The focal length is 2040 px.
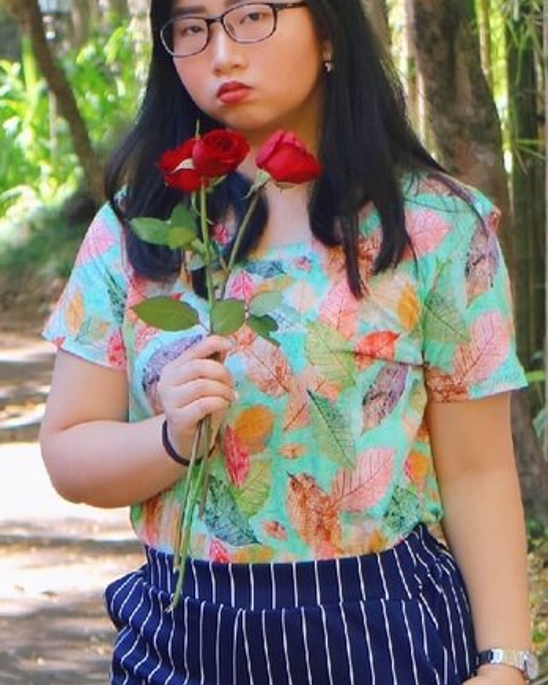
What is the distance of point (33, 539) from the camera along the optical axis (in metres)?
6.72

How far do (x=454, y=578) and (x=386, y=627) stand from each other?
11 centimetres

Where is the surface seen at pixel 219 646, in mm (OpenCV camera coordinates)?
(-56, 314, 2113)

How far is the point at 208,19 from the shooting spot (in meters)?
2.18

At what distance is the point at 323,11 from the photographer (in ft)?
7.27

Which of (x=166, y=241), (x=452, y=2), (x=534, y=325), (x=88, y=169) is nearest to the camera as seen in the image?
(x=166, y=241)

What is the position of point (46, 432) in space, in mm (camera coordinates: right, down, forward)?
(-247, 97, 2218)

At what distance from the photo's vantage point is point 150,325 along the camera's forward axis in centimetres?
207

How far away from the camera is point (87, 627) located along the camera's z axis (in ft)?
18.6

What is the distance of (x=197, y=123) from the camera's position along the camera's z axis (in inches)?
90.0

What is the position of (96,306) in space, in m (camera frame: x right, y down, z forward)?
(-0.19, -0.04, 2.22)

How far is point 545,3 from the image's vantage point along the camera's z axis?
18.2 ft

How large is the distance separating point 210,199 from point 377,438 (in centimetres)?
33

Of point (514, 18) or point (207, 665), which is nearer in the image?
point (207, 665)

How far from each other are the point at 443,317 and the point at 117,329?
13.9 inches

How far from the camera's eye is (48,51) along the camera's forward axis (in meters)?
7.82

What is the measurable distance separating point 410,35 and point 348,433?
10.1ft

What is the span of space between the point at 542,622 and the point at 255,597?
2.78 m

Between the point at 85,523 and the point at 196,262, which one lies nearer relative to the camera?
the point at 196,262

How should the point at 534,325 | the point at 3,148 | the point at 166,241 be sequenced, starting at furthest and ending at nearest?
the point at 3,148
the point at 534,325
the point at 166,241

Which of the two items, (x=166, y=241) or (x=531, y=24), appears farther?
(x=531, y=24)

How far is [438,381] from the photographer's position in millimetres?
2201

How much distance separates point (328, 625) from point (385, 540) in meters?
0.11
